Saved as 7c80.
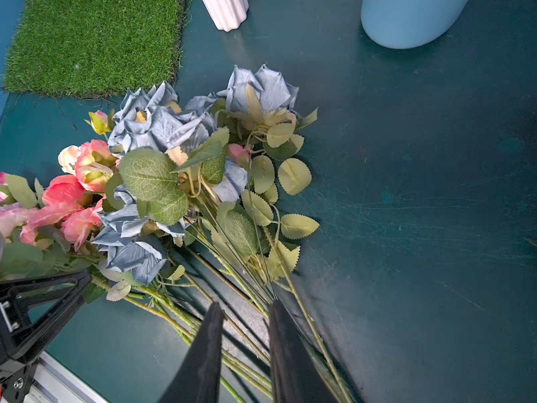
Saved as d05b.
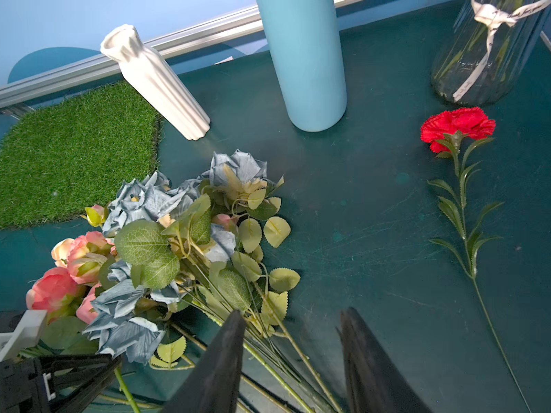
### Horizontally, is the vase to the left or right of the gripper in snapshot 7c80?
right

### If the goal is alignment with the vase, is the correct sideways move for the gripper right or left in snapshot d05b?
left

